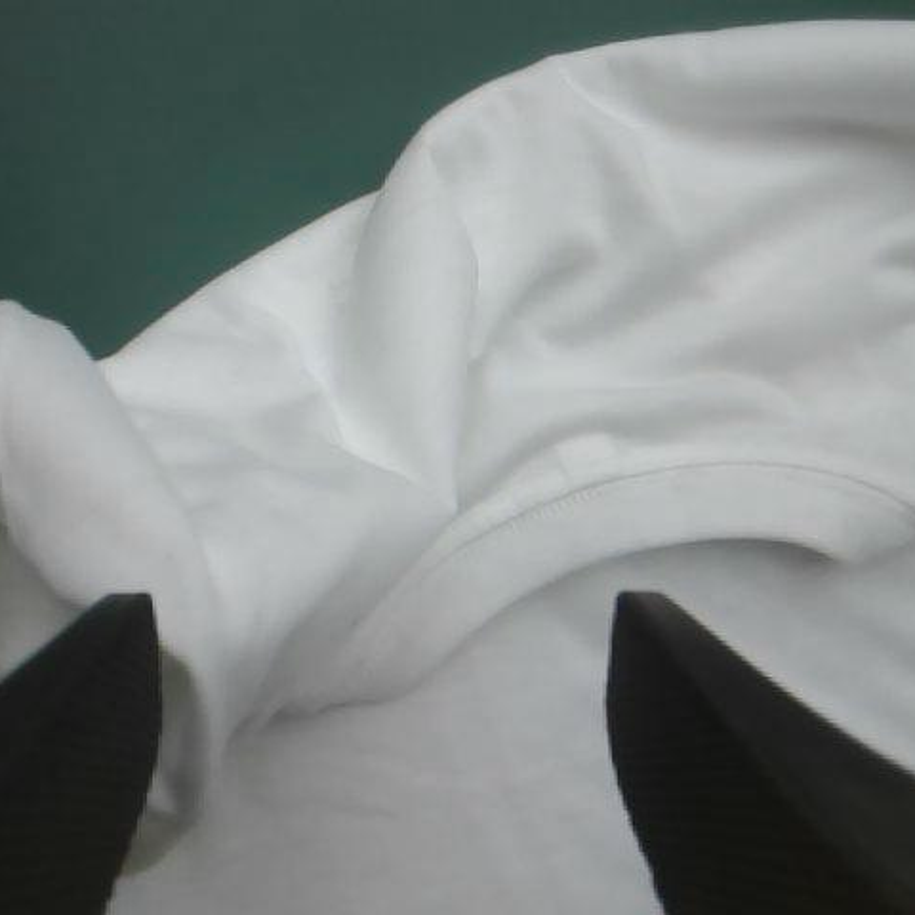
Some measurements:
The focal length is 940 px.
**How far must the jaws travel forward to reach the level of the shirt at [582, 382], in cm?**
Around 14.9 cm

**What's the sideways correction so the jaws line up with the shirt at [582, 382], in cm?**
Right by 5.6 cm

